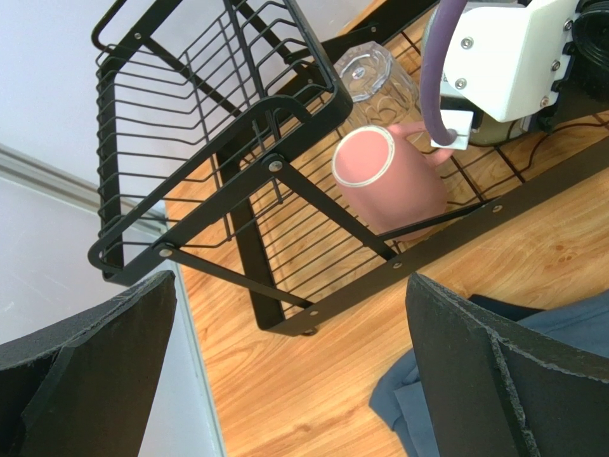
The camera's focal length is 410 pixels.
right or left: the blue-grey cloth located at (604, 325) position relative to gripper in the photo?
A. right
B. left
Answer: A
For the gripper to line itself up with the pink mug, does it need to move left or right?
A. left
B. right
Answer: B
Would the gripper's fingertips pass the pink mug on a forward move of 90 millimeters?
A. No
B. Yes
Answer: A
